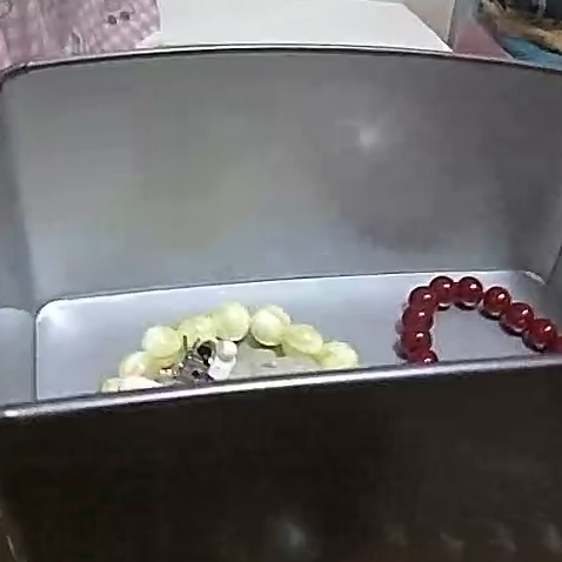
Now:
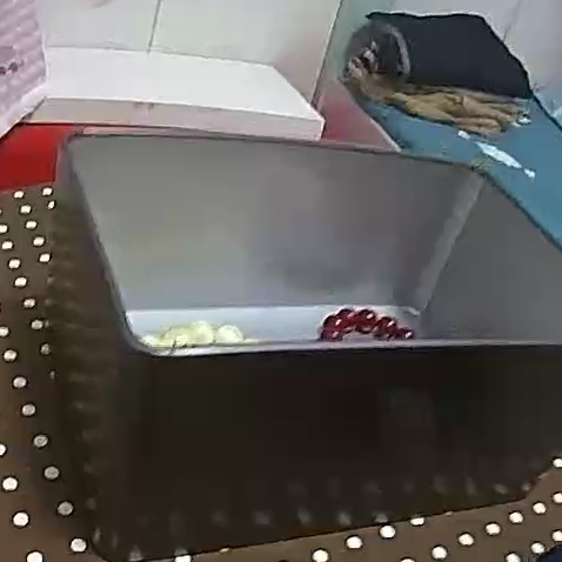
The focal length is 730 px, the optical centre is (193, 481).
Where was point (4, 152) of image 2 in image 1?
hidden
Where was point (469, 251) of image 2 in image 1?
out of view
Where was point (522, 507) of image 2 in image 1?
out of view
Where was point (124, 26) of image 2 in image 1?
out of view
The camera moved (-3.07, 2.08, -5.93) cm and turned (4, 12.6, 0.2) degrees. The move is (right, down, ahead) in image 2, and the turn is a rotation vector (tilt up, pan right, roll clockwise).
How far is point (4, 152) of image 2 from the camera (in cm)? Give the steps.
In image 1: hidden, so can't triangulate
Estimated depth ~ 107.1 cm
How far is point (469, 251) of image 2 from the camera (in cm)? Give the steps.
In image 1: out of view, so can't triangulate
Estimated depth ~ 23.4 cm
